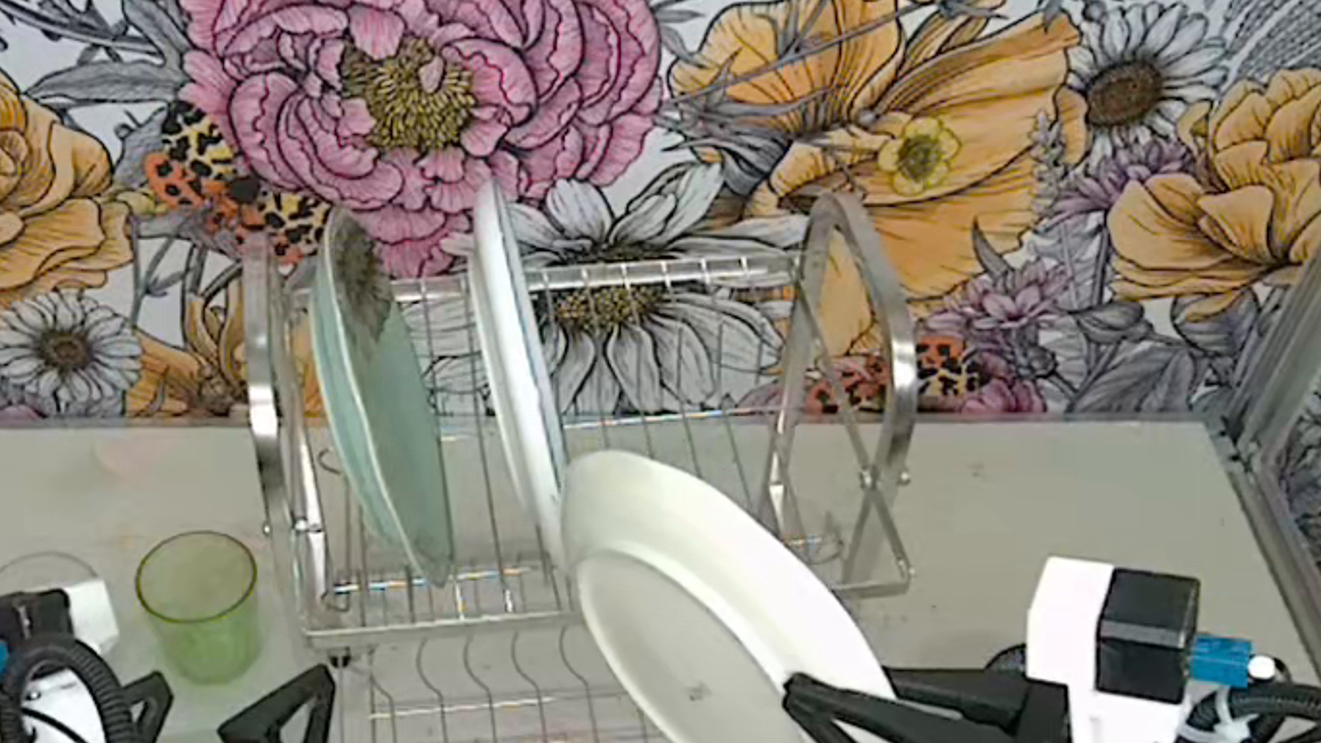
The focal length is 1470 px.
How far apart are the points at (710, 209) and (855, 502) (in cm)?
40.7
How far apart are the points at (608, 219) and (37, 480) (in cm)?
51.7
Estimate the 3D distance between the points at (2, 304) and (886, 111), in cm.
70.3
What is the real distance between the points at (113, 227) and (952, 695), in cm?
82.0
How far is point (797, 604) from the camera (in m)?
0.525
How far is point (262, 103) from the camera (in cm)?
105.0
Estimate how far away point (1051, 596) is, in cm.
45.9
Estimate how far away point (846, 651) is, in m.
0.522
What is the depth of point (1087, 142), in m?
1.074
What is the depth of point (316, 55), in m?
1.020
